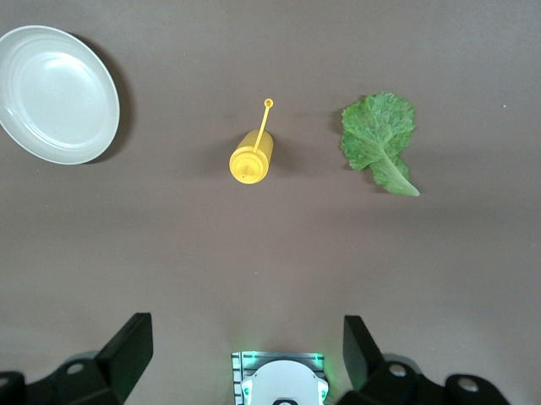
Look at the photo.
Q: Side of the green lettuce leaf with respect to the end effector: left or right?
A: Right
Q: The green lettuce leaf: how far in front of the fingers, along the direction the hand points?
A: 34cm
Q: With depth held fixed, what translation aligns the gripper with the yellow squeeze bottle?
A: 1cm left, then 9cm up
